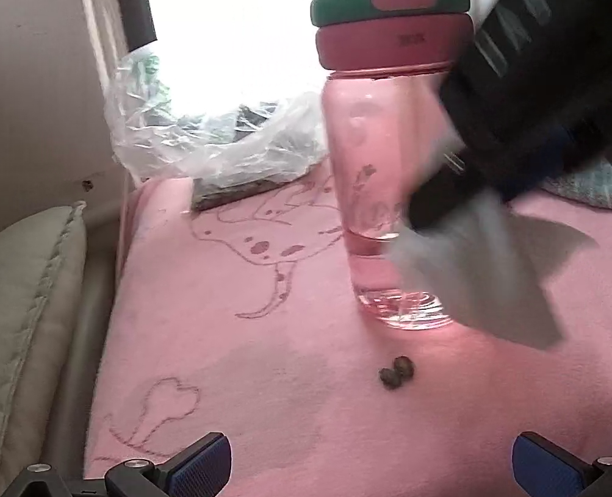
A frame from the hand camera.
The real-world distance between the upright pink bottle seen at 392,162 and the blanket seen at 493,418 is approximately 4.4 in.
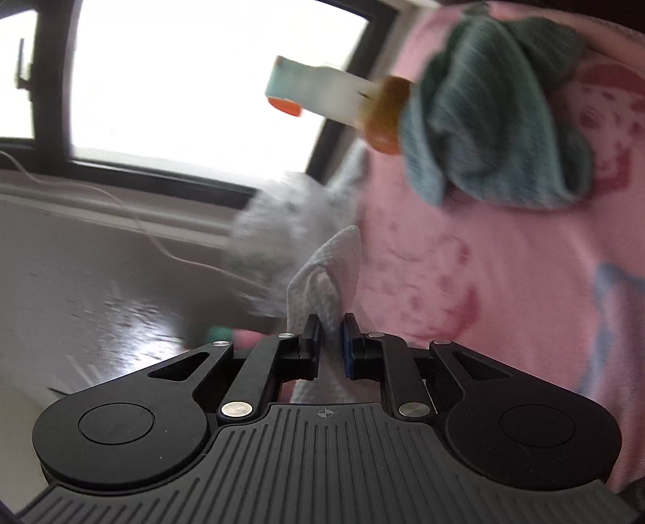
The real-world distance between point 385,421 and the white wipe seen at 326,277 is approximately 3.1 in.
